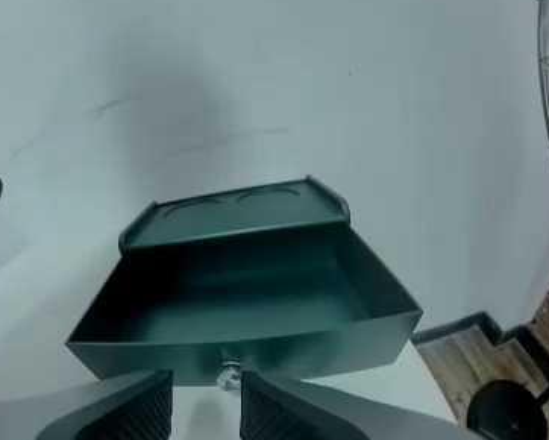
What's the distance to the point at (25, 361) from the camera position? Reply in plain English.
Close to 0.131m.
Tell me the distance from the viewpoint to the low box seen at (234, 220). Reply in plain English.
It's about 0.245m away.
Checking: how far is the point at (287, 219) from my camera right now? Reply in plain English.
Looks like 0.238m.
